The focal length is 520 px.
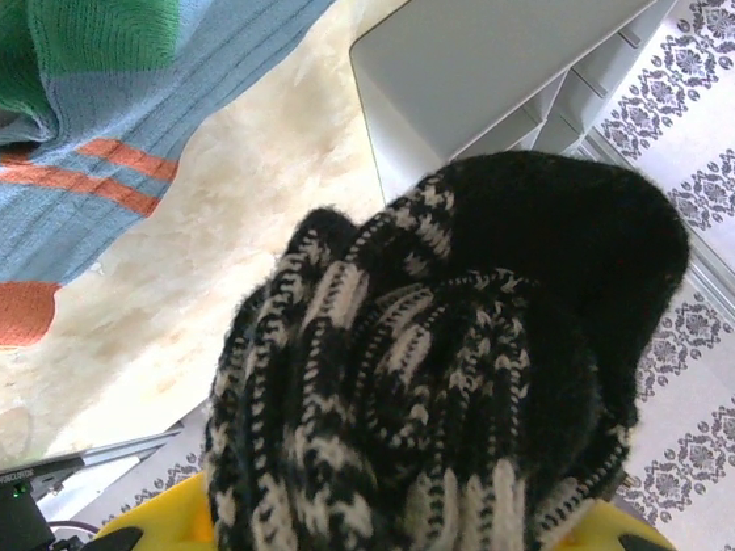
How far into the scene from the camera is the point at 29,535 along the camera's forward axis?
0.423m

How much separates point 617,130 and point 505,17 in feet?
1.804

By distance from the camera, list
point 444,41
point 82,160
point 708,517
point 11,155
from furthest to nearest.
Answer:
point 708,517
point 444,41
point 82,160
point 11,155

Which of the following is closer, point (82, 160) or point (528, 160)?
point (528, 160)

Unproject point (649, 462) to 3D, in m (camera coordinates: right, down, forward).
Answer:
(0.385, 0.256, 0.691)

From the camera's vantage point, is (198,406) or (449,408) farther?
(198,406)

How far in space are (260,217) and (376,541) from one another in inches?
12.58

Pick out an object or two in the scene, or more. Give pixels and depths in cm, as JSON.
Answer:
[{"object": "black sock", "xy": [435, 412], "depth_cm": 6.1}, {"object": "grey-blue sock", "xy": [106, 97], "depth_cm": 16.6}, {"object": "tray", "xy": [487, 58], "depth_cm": 24.6}]

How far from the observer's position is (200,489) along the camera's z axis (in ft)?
0.233

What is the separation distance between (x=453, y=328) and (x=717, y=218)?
746 millimetres

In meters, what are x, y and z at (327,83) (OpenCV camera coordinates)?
(-0.021, -0.101, 0.274)

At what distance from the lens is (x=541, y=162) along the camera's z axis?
7.0cm

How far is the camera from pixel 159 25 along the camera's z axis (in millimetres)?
160

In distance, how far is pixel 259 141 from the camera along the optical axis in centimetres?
27.7

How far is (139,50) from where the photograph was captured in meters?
0.164

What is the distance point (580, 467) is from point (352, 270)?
0.037 meters

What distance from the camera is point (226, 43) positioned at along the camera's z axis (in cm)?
19.1

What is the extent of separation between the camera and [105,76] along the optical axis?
6.34 inches
